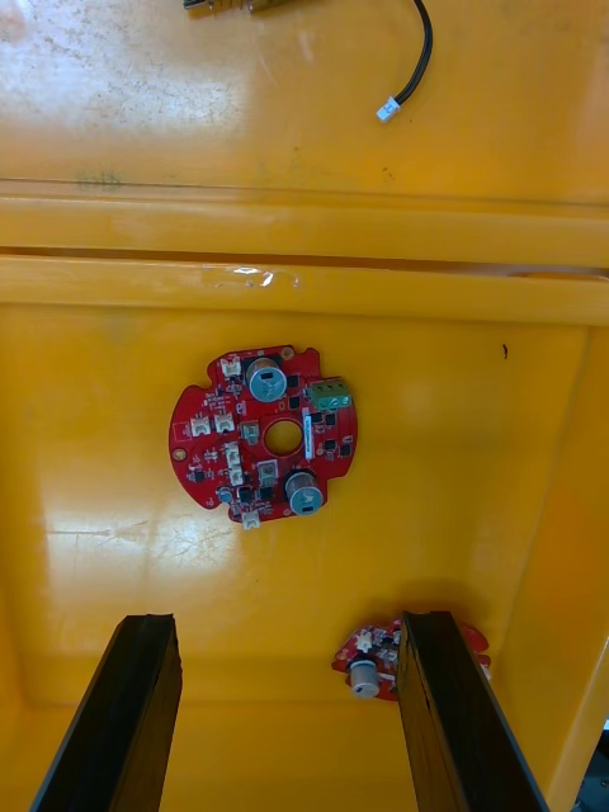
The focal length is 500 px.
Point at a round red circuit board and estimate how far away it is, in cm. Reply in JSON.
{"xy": [218, 444], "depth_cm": 23.6}
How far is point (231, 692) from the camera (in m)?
0.318
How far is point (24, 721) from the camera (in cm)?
30.8
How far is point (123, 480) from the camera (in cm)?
25.7
